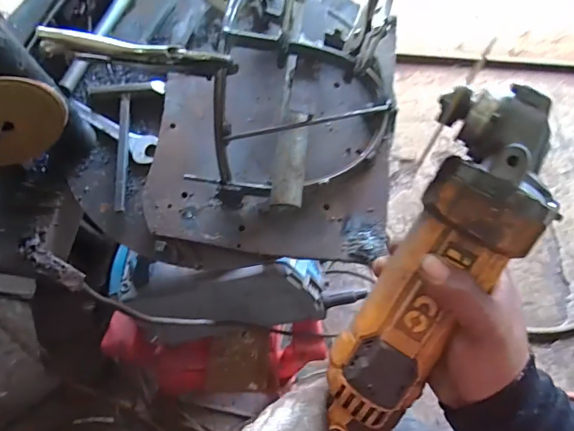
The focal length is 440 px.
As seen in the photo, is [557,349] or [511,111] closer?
[511,111]

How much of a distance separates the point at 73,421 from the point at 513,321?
1240 mm

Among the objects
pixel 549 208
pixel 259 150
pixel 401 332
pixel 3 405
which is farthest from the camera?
pixel 3 405

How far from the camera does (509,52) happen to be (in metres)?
1.631

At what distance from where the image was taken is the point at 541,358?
120.0 cm

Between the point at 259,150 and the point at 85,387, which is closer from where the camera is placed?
the point at 259,150

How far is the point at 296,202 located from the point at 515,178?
0.236m

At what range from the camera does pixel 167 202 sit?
50.4 cm

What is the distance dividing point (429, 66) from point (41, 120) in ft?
4.710

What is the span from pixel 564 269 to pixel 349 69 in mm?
1196

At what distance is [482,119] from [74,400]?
4.172 feet

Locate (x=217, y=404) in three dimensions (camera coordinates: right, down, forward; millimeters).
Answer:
(-187, 509, 1183)

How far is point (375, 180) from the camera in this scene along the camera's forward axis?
498mm

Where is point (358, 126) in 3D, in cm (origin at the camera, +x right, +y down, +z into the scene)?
(8.6, -10.7, 52.7)

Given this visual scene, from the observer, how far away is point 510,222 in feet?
0.820

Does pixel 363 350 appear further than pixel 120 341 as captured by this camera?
No

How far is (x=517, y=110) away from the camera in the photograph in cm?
25.2

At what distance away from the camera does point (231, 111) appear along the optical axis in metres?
0.553

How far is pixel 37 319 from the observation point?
1101 mm

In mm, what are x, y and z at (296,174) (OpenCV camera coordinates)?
(9, -42, 455)

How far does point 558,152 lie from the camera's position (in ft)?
4.815

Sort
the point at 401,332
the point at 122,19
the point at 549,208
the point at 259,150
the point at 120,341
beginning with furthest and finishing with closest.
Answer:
the point at 120,341 → the point at 122,19 → the point at 259,150 → the point at 401,332 → the point at 549,208

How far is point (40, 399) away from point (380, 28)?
1271 mm
